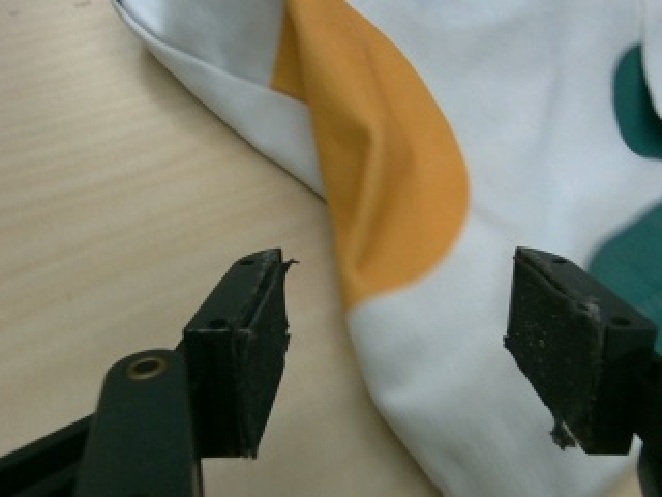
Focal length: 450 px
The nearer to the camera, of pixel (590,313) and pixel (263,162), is pixel (590,313).
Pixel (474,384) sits 14.3 cm from the camera.
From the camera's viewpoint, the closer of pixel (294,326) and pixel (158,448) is pixel (158,448).
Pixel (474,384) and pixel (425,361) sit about 1.8 cm from each other.
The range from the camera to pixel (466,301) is 15.9 cm.
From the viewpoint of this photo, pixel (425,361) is 14.6 cm away.
